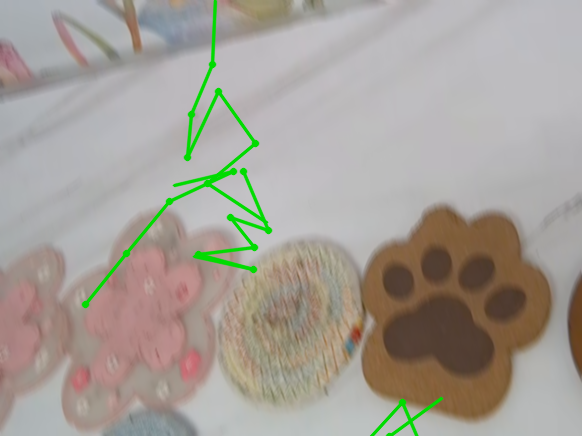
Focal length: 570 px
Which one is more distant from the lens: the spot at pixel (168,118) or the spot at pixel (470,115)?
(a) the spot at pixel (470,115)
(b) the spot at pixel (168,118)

(b) the spot at pixel (168,118)

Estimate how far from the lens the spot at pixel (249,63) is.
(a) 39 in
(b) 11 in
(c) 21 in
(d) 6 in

(c) 21 in

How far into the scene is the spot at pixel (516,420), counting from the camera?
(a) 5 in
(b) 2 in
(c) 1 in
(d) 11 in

(d) 11 in

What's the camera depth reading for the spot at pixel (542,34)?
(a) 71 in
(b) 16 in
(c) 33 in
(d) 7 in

(b) 16 in

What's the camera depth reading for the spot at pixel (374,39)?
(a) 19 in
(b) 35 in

(a) 19 in

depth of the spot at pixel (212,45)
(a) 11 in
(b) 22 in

(b) 22 in

